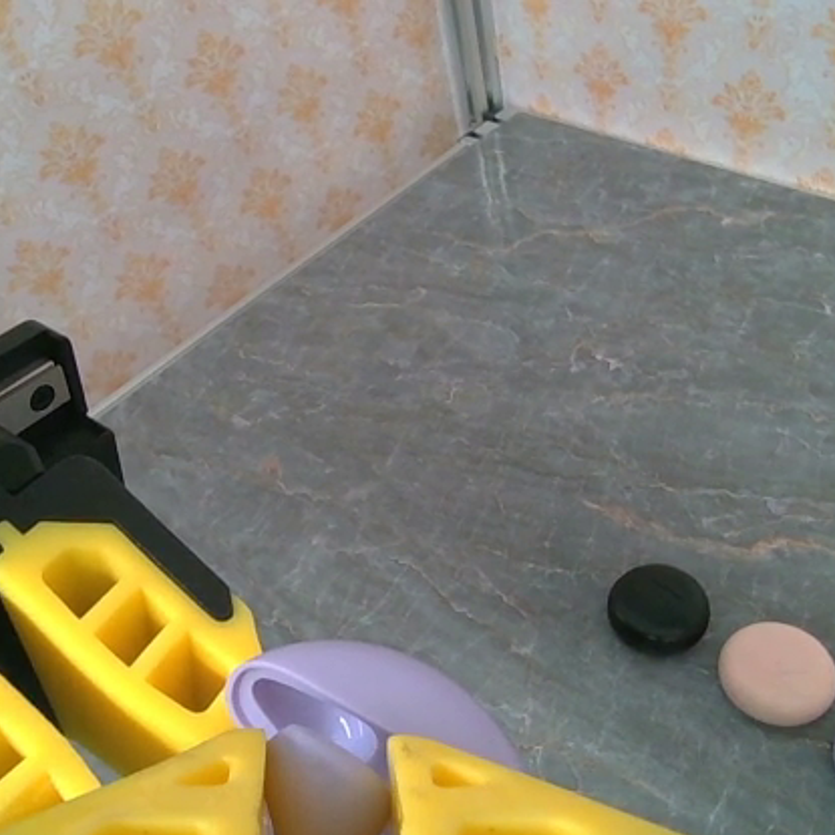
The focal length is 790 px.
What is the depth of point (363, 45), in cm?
73.2
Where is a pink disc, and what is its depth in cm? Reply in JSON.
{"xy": [779, 675], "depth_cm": 36.1}
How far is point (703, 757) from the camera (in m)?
0.367
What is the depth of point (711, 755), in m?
0.366
